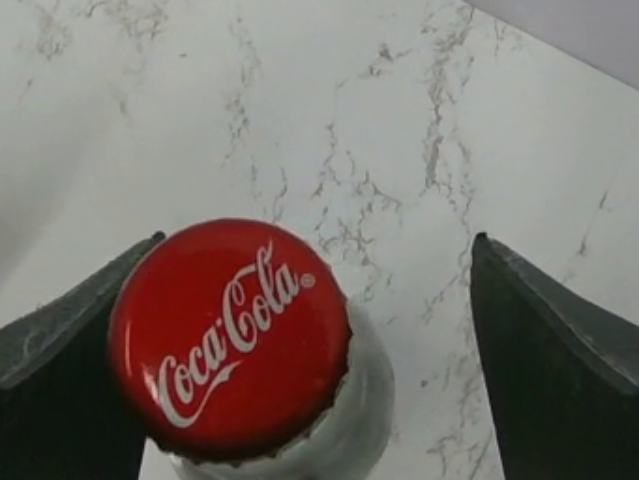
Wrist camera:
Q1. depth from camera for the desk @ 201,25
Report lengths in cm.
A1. 36.8 centimeters

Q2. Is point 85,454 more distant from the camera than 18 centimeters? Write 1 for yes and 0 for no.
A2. 0

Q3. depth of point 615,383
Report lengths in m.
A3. 0.080 meters

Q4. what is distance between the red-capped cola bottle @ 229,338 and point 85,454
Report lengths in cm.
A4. 3.7 centimeters

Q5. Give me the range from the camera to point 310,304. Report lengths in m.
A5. 0.082 meters

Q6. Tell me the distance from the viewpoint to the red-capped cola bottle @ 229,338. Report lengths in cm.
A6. 8.0 centimeters

